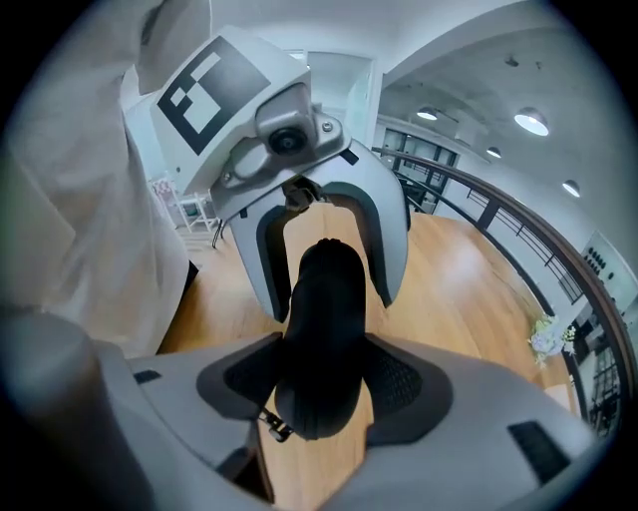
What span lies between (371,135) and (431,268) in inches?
93.01

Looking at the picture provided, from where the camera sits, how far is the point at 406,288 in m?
0.26

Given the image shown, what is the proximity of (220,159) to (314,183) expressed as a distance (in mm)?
71

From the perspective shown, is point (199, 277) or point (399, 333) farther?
point (199, 277)

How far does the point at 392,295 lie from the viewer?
0.11 metres

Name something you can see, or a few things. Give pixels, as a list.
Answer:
- black oval glasses case (325,290)

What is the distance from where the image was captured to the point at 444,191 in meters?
4.52

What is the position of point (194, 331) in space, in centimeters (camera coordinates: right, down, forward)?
(-19.1, 11.0, 17.4)

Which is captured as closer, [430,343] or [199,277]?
[430,343]

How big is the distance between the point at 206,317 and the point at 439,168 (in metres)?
1.41

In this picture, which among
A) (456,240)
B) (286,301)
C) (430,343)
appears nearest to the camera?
(286,301)

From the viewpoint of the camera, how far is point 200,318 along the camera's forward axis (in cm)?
19.1

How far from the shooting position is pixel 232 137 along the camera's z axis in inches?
2.83

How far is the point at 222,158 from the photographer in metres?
0.09

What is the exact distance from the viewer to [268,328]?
0.20 metres

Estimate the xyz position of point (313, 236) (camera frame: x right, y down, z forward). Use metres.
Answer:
(-0.020, -0.055, 0.364)

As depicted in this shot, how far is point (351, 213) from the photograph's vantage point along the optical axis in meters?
0.47

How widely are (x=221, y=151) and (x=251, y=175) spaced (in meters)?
0.03
